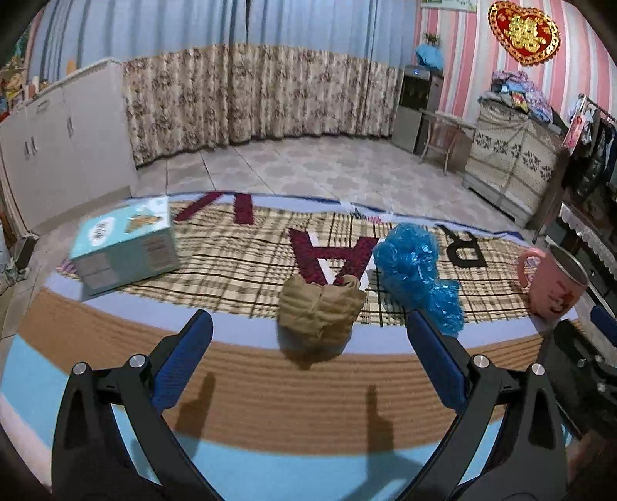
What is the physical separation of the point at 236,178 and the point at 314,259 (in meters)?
1.389

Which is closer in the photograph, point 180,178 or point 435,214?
point 435,214

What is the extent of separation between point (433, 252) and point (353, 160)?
188.3cm

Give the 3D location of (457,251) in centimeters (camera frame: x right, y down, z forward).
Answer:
(18.4, 0.8, 25.3)

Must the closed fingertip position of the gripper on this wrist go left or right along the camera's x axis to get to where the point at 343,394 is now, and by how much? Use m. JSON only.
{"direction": "right", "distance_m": 0.023}

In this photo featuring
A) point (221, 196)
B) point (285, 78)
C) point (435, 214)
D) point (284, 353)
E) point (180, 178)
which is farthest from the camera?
point (285, 78)

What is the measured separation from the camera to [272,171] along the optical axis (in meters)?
1.573

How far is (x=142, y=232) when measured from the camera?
0.164 m

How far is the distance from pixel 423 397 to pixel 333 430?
0.066 metres

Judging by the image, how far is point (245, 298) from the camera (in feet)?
0.598

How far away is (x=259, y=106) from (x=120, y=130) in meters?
1.234

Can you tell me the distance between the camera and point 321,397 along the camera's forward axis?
0.127m

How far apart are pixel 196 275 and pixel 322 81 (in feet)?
7.955

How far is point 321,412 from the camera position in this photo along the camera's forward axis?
119mm

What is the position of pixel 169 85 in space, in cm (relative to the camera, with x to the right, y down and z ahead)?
(-110.6, -127.4, 134.6)

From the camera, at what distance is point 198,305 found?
0.560ft

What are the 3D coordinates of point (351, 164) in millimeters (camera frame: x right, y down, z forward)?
(344, -639, 1807)

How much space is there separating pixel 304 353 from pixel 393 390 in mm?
67

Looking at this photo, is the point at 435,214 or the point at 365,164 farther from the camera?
the point at 365,164

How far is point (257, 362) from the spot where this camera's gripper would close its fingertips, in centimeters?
5.6

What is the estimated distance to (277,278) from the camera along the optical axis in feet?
0.662

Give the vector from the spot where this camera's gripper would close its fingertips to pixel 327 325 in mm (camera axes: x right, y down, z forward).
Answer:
(11, 12, 2)

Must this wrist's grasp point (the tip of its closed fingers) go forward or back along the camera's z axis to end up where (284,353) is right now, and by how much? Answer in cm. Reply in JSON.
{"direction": "forward", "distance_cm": 1.9}

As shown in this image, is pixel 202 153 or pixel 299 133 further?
pixel 299 133

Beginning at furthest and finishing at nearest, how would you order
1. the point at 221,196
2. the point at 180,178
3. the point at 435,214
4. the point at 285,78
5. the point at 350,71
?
the point at 350,71 → the point at 285,78 → the point at 180,178 → the point at 435,214 → the point at 221,196

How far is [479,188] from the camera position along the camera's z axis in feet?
5.459

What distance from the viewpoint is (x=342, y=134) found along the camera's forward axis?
254.5 cm
